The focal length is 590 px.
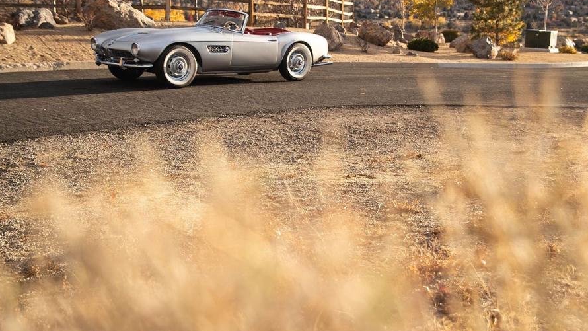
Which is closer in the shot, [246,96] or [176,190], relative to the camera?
[176,190]

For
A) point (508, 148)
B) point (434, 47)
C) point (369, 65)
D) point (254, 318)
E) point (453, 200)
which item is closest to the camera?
point (254, 318)

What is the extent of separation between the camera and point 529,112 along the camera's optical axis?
9328 mm

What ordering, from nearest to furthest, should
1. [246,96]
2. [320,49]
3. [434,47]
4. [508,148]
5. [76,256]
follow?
[76,256] < [508,148] < [246,96] < [320,49] < [434,47]

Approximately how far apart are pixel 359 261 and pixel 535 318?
3.70ft

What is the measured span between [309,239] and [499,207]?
1.71 meters

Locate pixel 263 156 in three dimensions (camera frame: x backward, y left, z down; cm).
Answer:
(-639, 33, -9)

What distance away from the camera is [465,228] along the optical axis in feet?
14.2

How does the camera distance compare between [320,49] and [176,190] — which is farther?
[320,49]

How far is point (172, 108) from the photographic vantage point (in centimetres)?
884

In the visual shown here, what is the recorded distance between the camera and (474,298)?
10.7 ft

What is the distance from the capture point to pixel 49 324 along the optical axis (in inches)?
122

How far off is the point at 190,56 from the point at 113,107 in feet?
6.85

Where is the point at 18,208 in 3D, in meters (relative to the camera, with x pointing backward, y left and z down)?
(-4.84, 2.15, 0.33)

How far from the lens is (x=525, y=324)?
297 centimetres

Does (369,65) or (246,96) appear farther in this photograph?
(369,65)

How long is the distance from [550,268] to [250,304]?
1.88 m

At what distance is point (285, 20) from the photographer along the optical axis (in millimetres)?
28828

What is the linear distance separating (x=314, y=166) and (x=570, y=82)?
35.0 ft

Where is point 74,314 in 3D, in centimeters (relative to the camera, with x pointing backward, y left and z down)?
(-319, 113, 77)

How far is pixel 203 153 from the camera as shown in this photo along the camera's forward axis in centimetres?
645

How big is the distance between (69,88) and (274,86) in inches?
144

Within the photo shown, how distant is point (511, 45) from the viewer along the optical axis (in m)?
29.0
